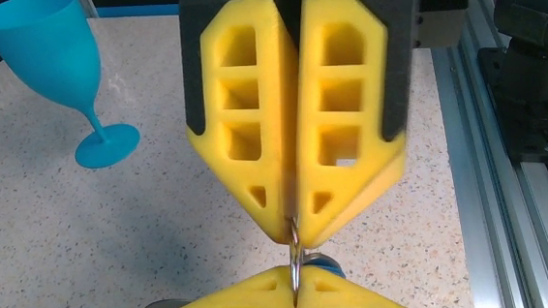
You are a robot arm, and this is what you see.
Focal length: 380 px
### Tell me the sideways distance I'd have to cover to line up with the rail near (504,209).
0.183m to the right

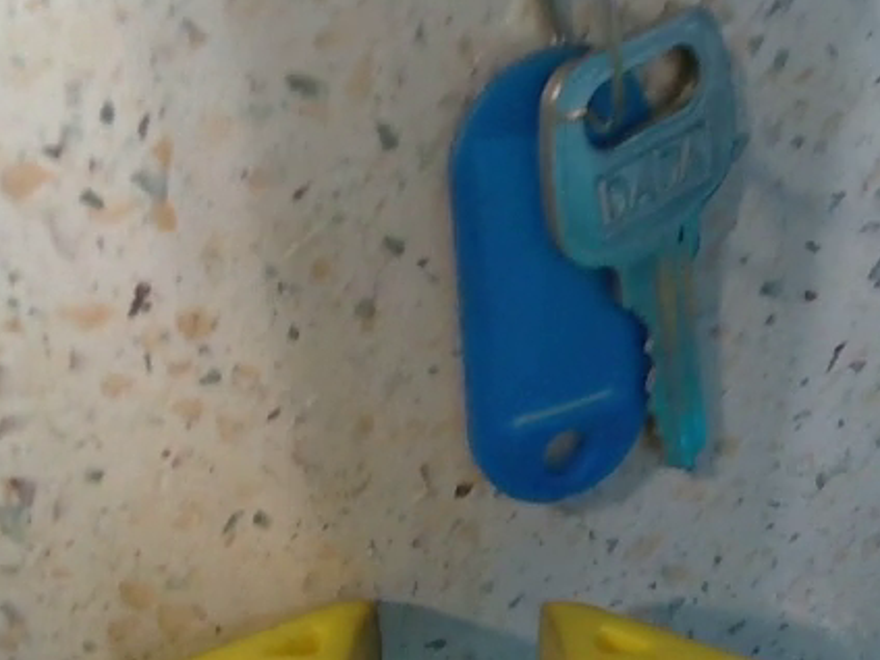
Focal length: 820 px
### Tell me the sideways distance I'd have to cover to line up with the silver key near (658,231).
0.020m to the right

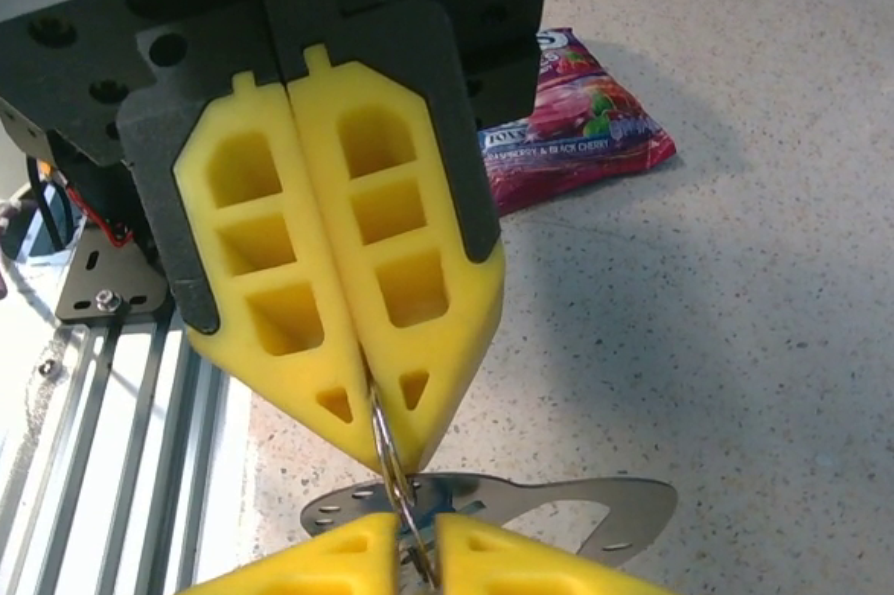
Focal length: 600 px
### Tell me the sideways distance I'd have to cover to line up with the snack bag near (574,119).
0.103m to the right

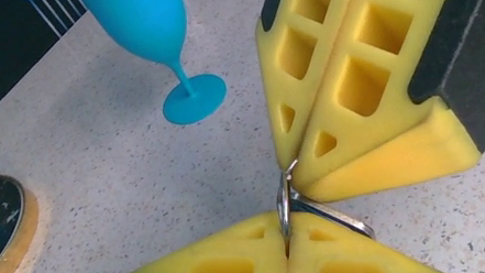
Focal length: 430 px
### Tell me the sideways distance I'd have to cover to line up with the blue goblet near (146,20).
0.123m to the left

